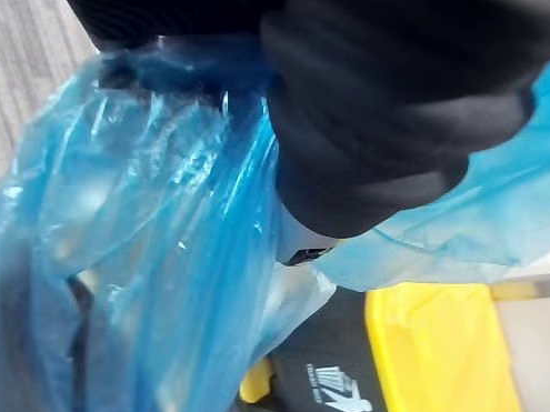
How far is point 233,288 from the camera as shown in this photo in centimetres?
10.3

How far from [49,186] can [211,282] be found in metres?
0.05

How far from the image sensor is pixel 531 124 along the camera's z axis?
0.14 metres

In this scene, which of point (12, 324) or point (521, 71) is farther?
point (12, 324)

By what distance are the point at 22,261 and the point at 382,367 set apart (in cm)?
40.7

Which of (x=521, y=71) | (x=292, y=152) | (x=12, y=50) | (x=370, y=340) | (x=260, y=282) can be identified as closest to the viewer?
(x=521, y=71)

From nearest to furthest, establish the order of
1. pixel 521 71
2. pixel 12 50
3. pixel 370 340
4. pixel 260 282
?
pixel 521 71 < pixel 260 282 < pixel 370 340 < pixel 12 50

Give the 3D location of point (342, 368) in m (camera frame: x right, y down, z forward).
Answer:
(0.100, 0.239, 0.505)

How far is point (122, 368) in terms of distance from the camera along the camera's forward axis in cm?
9.5

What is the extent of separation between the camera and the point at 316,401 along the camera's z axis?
570 millimetres

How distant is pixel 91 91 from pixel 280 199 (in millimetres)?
58

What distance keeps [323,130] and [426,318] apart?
1.405ft

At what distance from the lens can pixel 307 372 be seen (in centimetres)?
57.9

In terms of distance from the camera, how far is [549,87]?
0.435 ft

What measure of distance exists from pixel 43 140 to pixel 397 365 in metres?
0.42

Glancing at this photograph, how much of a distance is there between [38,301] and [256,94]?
3.08 inches

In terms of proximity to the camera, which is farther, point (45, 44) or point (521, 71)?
point (45, 44)

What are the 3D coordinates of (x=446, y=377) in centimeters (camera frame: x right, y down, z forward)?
(21.2, 21.1, 42.2)

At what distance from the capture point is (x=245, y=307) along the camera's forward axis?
0.347 feet

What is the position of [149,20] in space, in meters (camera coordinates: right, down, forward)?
(-0.027, -0.040, 0.073)

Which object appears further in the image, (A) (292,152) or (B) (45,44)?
(B) (45,44)

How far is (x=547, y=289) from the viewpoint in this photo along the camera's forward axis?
0.59 meters

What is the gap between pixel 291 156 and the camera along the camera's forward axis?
0.08 m
